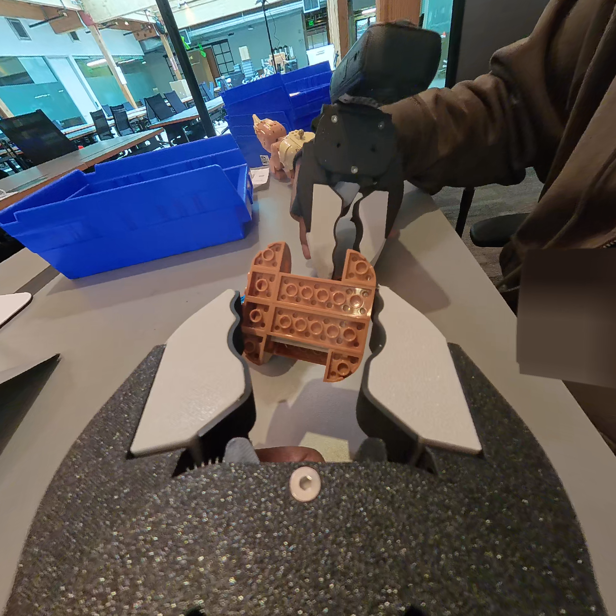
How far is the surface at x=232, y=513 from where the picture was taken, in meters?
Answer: 0.046 meters
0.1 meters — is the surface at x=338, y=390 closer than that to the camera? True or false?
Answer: false
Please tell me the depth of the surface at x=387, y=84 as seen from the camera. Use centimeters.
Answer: 14.6 centimeters
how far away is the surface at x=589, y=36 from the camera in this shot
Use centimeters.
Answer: 22.6 centimeters
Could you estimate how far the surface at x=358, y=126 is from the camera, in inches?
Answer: 8.5 inches
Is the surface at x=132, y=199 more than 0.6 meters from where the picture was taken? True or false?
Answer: false
